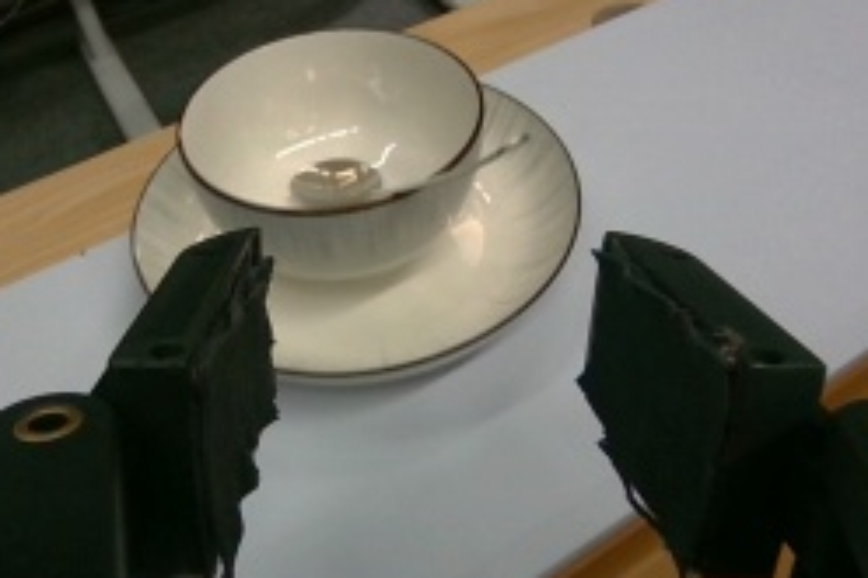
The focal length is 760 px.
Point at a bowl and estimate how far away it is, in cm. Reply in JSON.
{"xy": [362, 96], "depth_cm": 32.3}
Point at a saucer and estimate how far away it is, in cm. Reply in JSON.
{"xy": [390, 327], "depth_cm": 29.0}
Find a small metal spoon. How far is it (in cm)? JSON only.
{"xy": [341, 180], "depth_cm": 31.7}
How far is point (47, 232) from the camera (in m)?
0.390
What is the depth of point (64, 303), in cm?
32.9
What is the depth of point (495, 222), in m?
0.319
